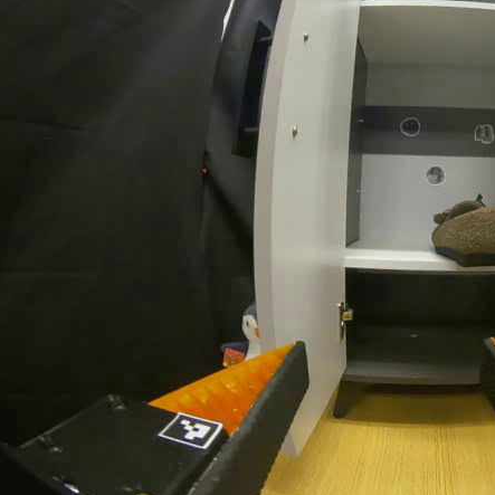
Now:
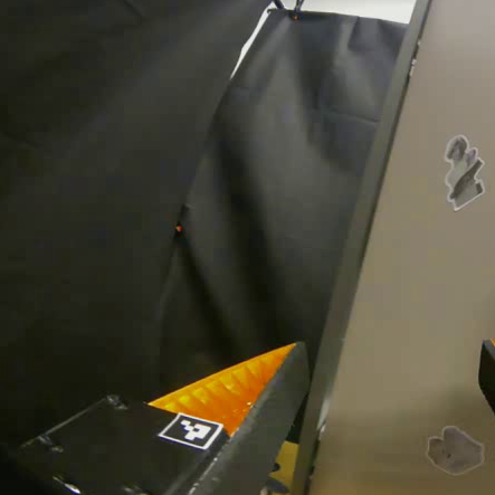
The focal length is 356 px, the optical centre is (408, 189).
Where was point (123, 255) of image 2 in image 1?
[164, 201]
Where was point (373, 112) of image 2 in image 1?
hidden
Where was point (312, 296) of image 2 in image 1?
hidden
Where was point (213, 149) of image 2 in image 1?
[219, 104]
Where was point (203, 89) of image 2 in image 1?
[200, 59]
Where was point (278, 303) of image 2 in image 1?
hidden
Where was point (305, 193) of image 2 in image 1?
hidden
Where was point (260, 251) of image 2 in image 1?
hidden
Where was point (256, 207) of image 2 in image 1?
hidden
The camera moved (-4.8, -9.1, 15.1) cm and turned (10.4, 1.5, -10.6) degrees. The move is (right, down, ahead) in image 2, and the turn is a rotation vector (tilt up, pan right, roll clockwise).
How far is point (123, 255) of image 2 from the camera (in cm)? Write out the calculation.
In image 1: (164, 201)
Lens distortion: too large to triangulate
Estimated depth ≈ 49.2 cm
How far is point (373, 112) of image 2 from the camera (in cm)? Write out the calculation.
In image 1: hidden, so can't triangulate
Estimated depth ≈ 86.3 cm
